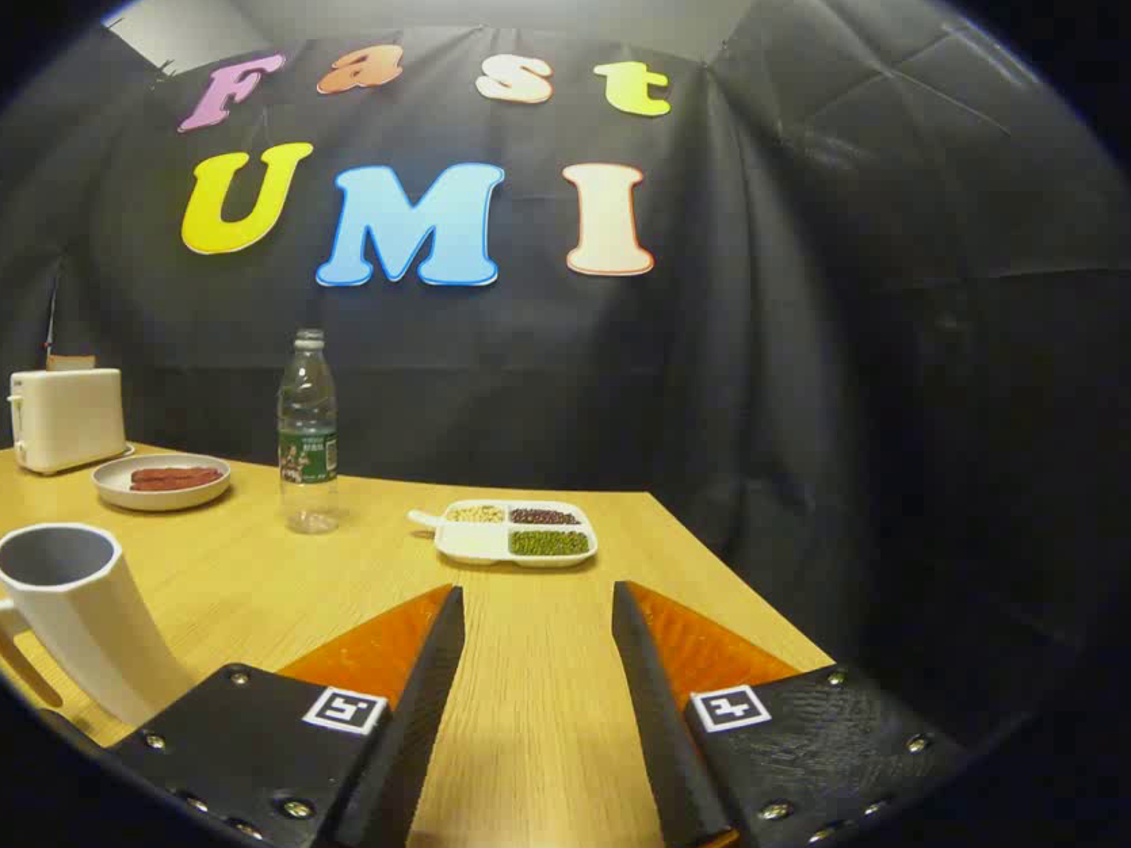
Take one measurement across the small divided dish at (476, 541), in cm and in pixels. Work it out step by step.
Physical size: about 15.4 cm
Edge pixels: (435, 530), (594, 534)
Size in the image = sqrt((594 - 435)^2 + (534 - 530)^2) = 159 px
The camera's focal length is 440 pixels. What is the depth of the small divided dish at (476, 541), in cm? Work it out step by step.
Distance from the camera = focal length * physical size / size in the image = 440 * 15.4 / 159 = 42.6 cm
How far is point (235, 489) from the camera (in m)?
0.496
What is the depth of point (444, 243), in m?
0.732
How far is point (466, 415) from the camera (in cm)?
75.0
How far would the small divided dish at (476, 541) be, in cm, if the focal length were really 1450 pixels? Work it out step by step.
Distance from the camera = focal length * physical size / size in the image = 1450 * 15.4 / 159 = 140.4 cm
